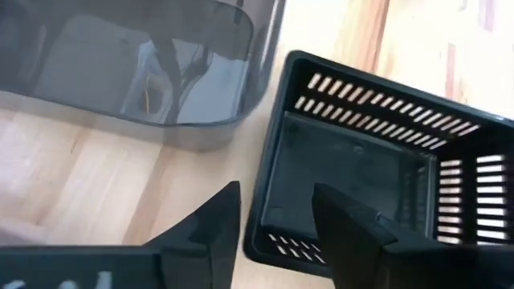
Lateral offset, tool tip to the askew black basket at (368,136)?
3.1 inches to the right
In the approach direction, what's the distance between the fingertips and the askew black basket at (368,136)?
3.9 inches
